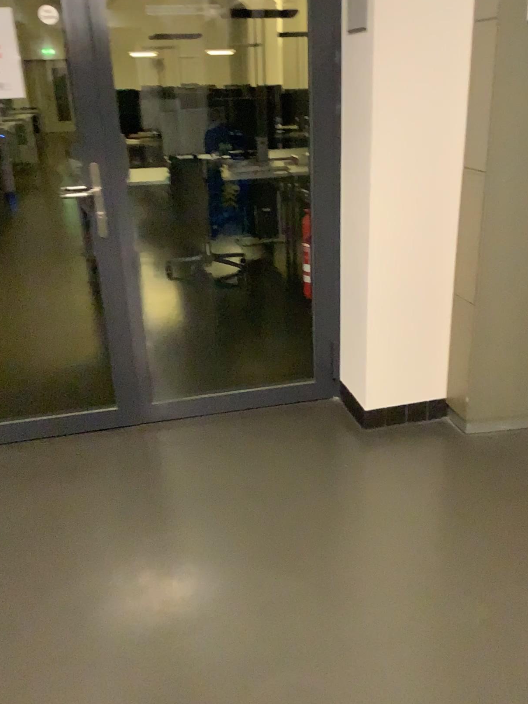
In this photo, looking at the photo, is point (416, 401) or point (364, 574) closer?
point (364, 574)

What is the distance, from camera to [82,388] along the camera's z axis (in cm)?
333

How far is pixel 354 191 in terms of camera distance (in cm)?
287

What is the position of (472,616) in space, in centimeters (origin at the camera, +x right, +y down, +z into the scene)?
(57, 73, 190)

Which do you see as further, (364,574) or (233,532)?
(233,532)

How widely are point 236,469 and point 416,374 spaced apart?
89cm

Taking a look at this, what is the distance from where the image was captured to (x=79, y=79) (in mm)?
2546

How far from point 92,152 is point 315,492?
1.53 m

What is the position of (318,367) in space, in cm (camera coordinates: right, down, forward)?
(26, 8, 325)

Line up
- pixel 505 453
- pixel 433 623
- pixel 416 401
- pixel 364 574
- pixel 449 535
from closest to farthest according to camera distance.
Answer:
pixel 433 623, pixel 364 574, pixel 449 535, pixel 505 453, pixel 416 401

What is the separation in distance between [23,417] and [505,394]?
2048 mm

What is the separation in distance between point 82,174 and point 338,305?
120 centimetres

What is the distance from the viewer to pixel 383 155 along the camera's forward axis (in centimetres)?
255

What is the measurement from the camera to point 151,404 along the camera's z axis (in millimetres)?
3075

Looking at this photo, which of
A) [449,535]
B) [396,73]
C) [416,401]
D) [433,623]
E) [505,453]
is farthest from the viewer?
[416,401]

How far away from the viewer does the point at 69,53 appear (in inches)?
99.6

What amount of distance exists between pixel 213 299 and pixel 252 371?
1.12 meters

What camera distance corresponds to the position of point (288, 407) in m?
3.14

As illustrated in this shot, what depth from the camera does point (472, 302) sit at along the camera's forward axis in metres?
2.68

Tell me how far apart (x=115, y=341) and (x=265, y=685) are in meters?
1.63

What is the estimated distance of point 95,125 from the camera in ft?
8.59

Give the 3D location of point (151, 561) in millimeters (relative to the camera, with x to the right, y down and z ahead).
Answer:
(-353, 657, 2184)
